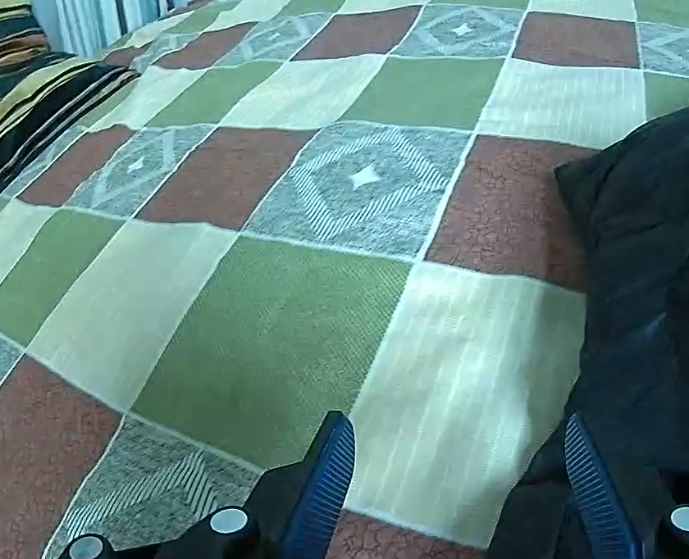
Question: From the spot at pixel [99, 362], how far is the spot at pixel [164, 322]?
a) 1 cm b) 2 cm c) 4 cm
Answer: c

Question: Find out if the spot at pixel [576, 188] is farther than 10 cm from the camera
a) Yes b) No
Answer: a

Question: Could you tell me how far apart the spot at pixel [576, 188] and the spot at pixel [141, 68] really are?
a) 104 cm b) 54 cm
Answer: b

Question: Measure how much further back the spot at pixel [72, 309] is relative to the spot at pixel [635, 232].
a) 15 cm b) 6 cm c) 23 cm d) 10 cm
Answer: d

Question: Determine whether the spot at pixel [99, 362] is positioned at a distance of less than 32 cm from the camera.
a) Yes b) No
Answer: a

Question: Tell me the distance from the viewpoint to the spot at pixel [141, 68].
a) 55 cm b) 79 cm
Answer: a

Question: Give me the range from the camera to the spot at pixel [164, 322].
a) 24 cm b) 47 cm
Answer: a

